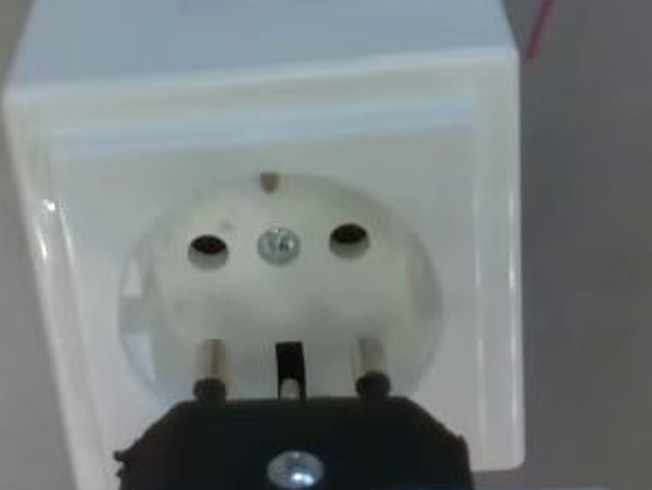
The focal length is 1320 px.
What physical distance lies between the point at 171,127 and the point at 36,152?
0.016m

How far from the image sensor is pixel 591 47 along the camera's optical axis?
0.664 ft

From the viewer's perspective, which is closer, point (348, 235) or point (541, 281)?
point (348, 235)

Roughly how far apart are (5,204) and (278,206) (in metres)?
0.059

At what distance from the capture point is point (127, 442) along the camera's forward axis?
17.2 centimetres

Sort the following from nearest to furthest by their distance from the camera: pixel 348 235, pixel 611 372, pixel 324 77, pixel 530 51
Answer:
pixel 324 77, pixel 348 235, pixel 530 51, pixel 611 372

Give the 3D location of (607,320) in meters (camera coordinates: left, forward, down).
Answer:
(-0.047, 0.226, 0.013)

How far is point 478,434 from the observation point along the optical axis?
17.4cm

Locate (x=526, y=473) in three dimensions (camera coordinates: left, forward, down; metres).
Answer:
(-0.035, 0.241, 0.041)

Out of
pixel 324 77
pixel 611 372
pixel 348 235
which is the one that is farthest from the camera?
pixel 611 372

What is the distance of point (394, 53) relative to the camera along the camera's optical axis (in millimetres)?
154

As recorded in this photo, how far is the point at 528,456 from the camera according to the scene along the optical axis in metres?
0.239

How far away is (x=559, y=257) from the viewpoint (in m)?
0.220

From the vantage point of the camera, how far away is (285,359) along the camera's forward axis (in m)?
0.184

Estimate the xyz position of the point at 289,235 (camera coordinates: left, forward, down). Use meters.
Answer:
(0.005, 0.177, -0.001)

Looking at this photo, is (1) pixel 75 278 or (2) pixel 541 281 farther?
(2) pixel 541 281

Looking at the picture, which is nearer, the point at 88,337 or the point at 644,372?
the point at 88,337

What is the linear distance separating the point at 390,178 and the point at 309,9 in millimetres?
27

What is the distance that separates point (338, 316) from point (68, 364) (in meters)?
0.038

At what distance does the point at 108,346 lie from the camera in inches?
6.50

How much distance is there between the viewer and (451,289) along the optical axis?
0.163 meters

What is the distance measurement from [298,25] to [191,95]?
0.019 m
